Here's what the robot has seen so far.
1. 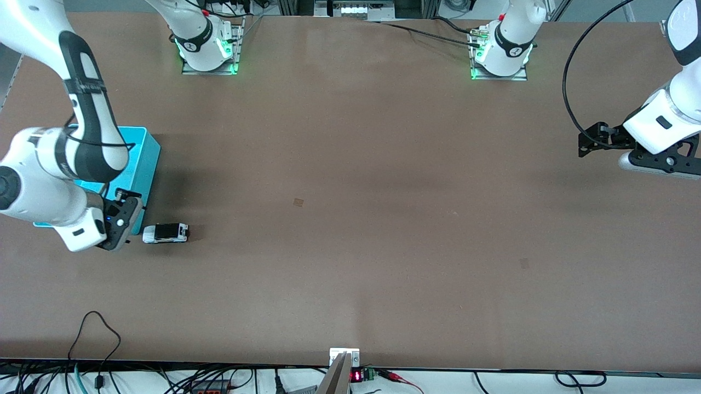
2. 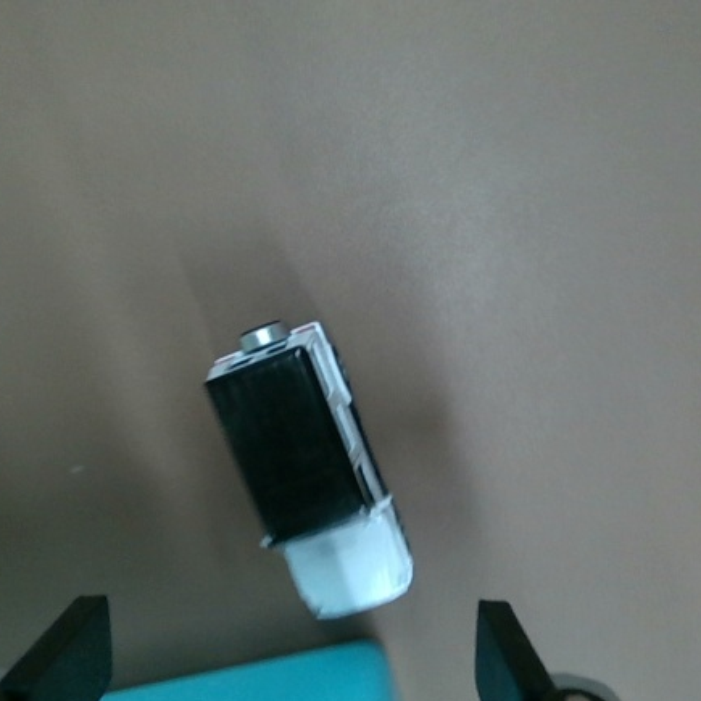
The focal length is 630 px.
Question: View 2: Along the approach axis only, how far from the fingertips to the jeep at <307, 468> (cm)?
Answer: 6.7 centimetres

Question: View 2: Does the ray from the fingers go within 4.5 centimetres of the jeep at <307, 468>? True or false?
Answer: true

